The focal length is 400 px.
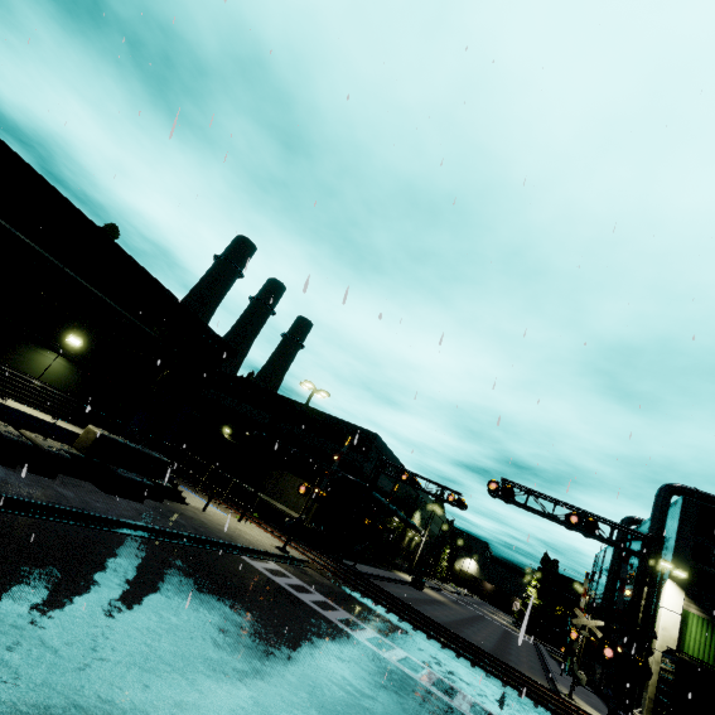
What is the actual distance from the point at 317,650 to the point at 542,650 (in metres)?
56.6

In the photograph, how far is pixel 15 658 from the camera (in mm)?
5888

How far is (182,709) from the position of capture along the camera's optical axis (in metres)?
6.60

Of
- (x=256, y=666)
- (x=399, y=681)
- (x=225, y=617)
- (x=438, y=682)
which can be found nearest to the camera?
(x=256, y=666)

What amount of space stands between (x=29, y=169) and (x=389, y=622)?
29.0m

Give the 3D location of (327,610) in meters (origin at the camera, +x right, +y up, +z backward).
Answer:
(-1.23, -10.64, -17.05)

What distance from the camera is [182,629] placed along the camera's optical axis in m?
9.14

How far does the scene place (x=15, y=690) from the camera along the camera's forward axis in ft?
17.6

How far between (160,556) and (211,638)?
4.65 m

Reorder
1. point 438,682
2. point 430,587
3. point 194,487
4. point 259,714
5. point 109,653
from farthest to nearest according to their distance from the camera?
point 430,587, point 194,487, point 438,682, point 259,714, point 109,653

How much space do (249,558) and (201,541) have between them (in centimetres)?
316

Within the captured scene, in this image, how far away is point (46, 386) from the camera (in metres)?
16.7

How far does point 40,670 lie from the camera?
19.4 feet

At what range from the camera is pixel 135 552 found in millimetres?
12279

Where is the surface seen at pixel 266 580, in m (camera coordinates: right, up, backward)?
(-3.70, -9.20, -16.82)

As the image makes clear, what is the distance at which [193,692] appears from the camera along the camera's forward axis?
7.15m

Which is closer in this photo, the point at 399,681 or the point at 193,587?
the point at 193,587

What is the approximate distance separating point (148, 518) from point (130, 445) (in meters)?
3.47

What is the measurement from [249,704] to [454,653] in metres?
17.5

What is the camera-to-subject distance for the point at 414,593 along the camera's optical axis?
41627 millimetres

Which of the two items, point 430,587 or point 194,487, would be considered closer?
point 194,487

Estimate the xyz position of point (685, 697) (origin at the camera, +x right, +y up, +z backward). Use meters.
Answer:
(16.47, -17.11, -19.79)

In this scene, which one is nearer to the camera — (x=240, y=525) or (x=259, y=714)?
(x=259, y=714)
